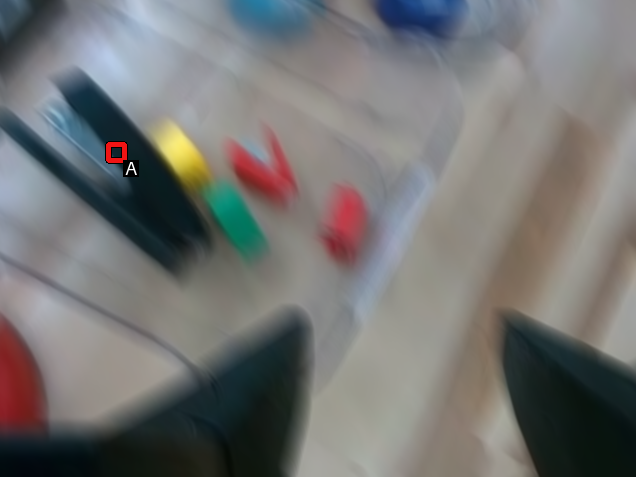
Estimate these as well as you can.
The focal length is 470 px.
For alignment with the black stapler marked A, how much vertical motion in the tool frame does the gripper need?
0.026 metres up

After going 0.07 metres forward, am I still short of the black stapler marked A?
Yes

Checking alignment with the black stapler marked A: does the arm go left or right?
Left

